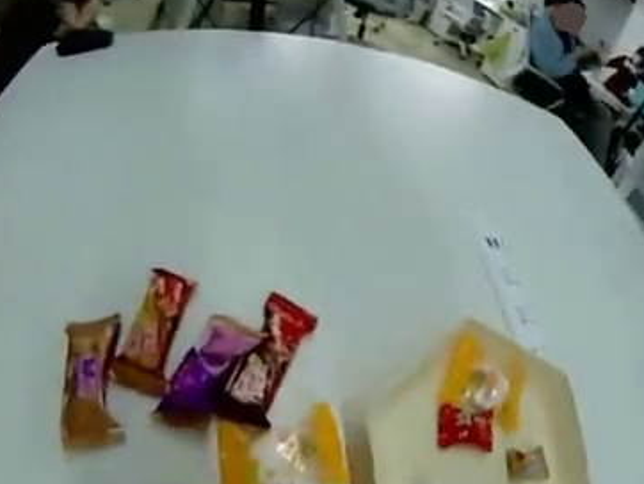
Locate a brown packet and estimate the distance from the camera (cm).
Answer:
(89, 381), 17.2 cm

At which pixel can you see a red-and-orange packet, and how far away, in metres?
(153,328), 0.210 metres

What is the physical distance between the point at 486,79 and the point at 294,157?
153.08 inches

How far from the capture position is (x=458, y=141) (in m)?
0.502

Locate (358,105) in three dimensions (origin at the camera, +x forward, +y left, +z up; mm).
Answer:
(482, -54, 183)

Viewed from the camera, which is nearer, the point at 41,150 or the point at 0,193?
the point at 0,193

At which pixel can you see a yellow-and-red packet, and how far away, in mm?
(466, 392), 238 mm

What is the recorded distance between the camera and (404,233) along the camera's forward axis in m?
0.342

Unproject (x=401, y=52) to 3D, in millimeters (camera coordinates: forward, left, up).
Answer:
(3053, -766, 1717)

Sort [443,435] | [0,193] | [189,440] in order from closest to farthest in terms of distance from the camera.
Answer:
1. [189,440]
2. [443,435]
3. [0,193]

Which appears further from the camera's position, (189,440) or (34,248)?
(34,248)

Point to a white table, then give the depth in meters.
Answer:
(264, 178), 0.340 meters

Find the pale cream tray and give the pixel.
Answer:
[564,472]

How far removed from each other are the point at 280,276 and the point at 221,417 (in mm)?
115

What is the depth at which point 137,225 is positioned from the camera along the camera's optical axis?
272 millimetres

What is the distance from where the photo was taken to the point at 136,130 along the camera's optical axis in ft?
1.145

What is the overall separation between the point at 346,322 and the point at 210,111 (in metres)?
0.281

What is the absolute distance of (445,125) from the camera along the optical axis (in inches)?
20.59

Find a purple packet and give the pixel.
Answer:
[205,369]

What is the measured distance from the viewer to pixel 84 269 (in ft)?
0.772

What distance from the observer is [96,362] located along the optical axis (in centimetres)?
18.1

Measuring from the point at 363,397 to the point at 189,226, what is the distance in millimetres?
183

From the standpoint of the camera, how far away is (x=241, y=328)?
0.741 feet
